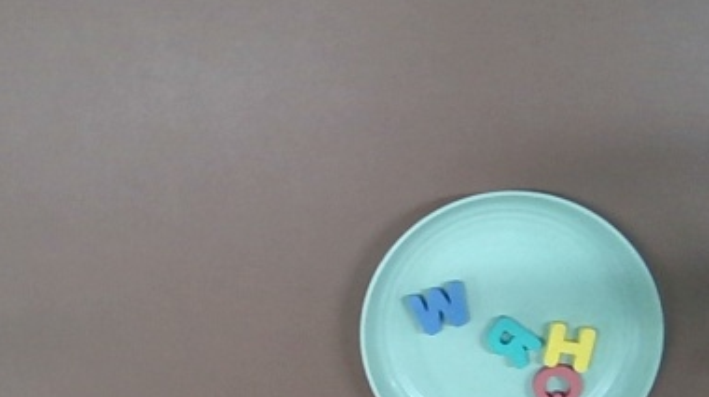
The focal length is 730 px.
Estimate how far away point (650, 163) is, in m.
0.479
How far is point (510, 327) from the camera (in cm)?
49.9
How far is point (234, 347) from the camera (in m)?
0.545
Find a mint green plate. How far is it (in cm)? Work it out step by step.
Position in the image: (536, 258)
Opposite edges: (361, 333), (663, 333)
Apparent size = 663 - 361 = 302 px
Actual size: about 19.9 cm
Depth = focal length * actual size / apparent size = 730 * 19.9 / 302 = 48.1 cm
